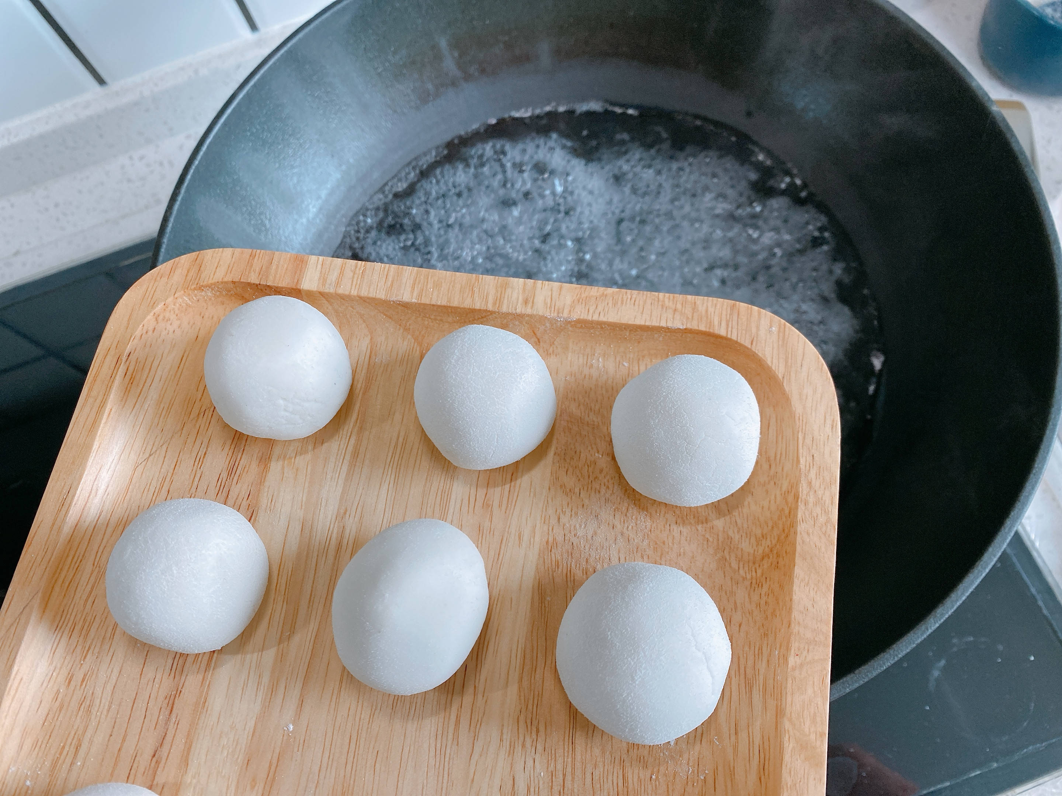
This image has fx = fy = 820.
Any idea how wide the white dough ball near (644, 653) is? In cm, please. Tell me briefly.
Around 4.1cm across.
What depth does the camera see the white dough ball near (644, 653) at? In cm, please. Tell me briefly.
18.3cm.
